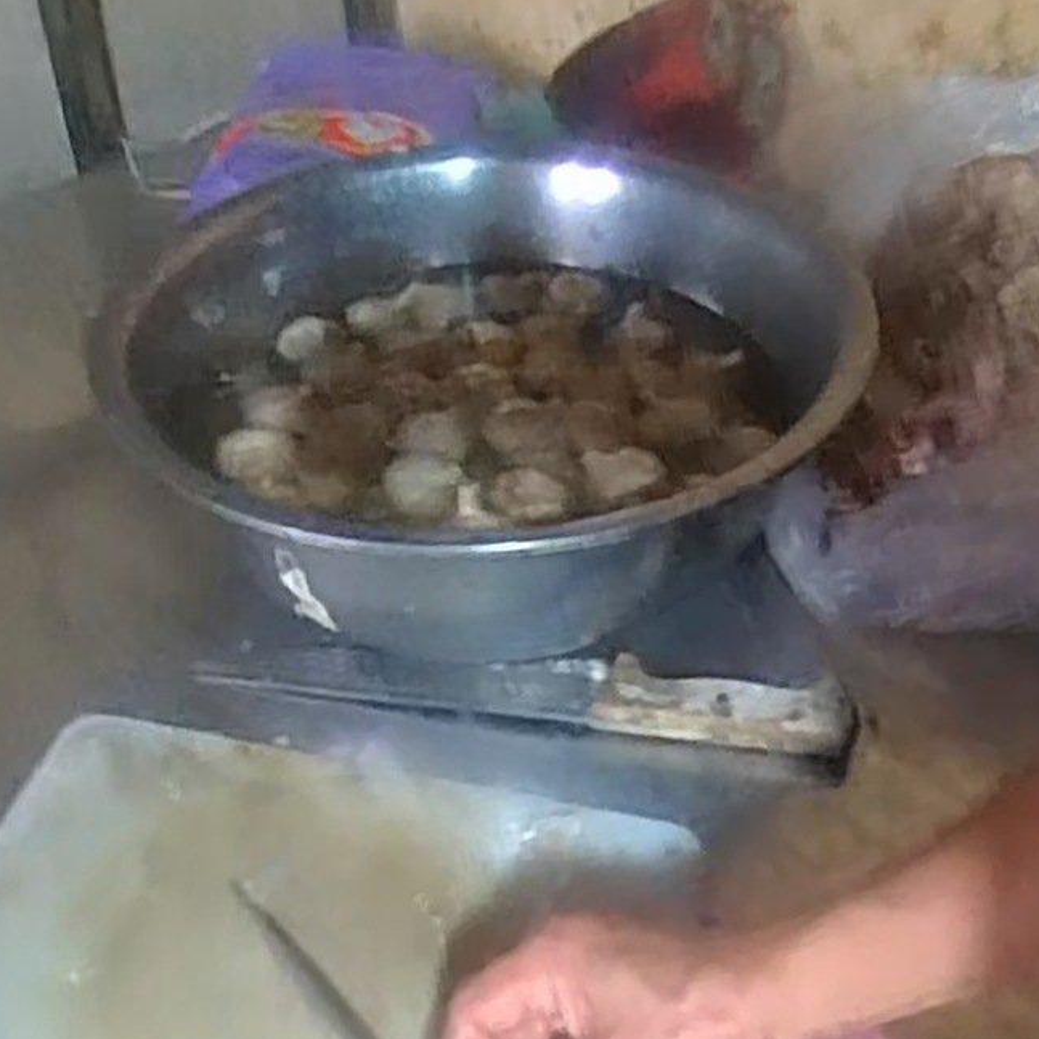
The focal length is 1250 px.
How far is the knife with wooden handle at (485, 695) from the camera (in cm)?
69.0
